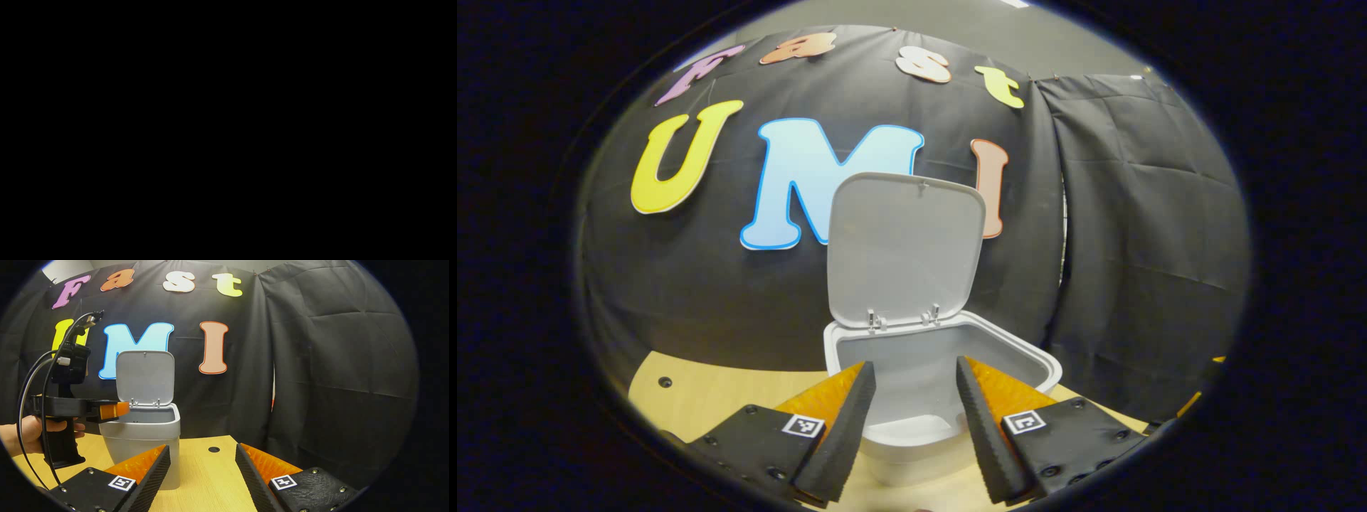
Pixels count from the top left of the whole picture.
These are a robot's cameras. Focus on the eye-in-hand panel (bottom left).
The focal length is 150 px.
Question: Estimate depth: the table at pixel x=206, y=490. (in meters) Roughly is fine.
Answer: 0.31

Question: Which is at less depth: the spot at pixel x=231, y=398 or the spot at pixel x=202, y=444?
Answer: spot at pixel x=202, y=444

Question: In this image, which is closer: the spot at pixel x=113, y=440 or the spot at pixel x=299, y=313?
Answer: spot at pixel x=113, y=440

